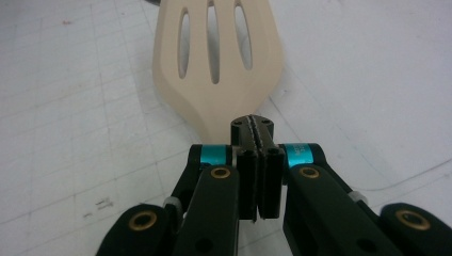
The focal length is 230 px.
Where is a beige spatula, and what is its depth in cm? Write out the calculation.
Position in the image: (211, 97)
Endpoints: (152, 72), (280, 72)
Apparent size = 280 - 152 = 128 px
Physical size ~ 7.2 cm
Distance = focal length * physical size / apparent size = 230 * 7.2 / 128 = 12.9 cm
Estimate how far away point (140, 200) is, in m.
0.12
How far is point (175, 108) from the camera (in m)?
0.13
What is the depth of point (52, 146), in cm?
14.2
